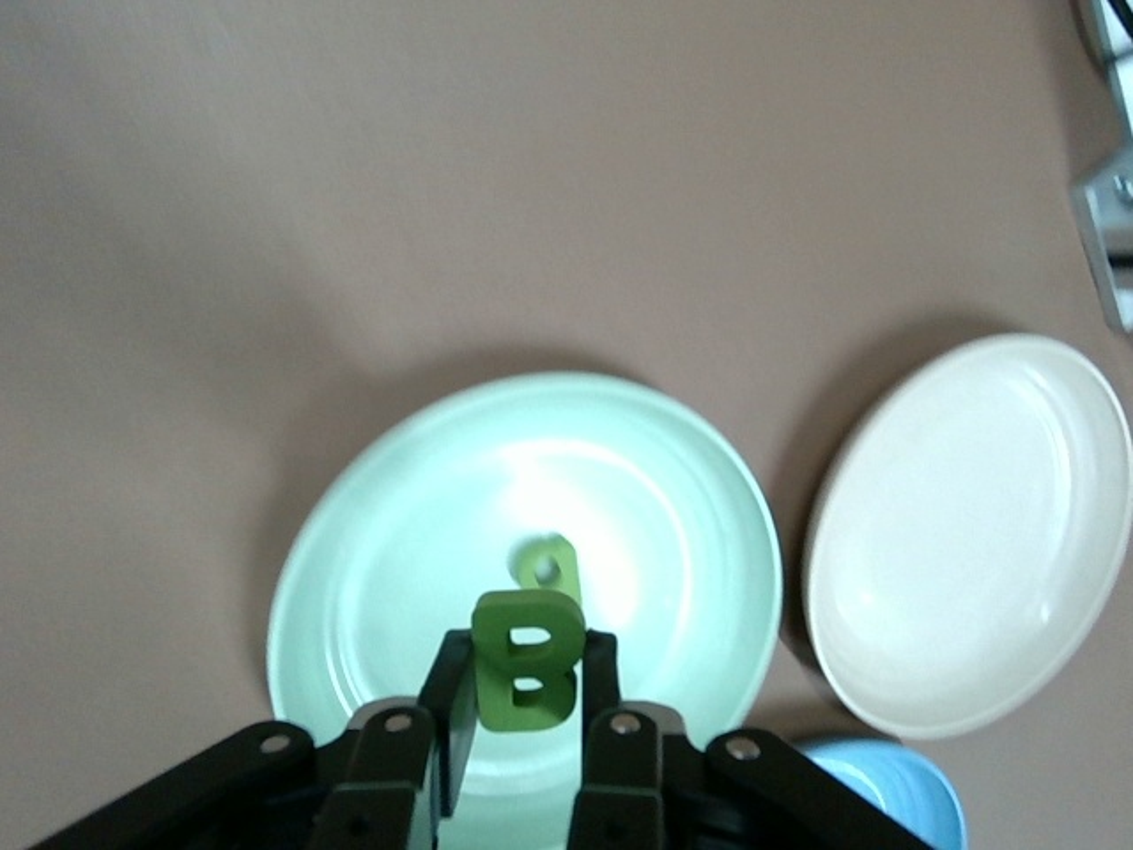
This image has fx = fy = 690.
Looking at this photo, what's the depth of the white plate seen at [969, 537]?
341 millimeters
